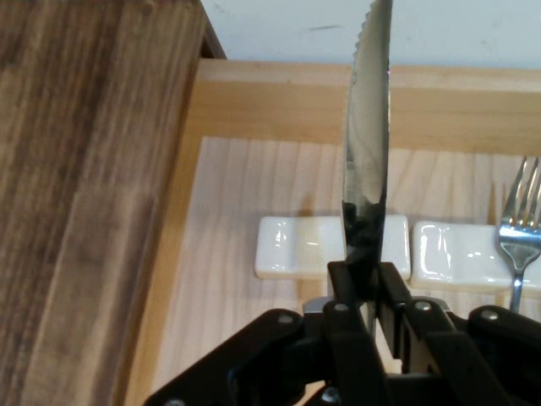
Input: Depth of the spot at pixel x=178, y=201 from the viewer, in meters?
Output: Roughly 0.402 meters from the viewpoint.
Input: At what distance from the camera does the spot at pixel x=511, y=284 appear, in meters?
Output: Approximately 0.324 meters.
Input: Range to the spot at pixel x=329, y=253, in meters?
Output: Close to 0.349 meters.
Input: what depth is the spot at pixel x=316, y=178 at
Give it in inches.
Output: The camera is 15.3 inches from the spot at pixel x=316, y=178.
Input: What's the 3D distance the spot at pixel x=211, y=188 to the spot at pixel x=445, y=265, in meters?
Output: Straight line: 0.181 meters.
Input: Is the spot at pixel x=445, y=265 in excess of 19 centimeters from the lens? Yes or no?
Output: yes
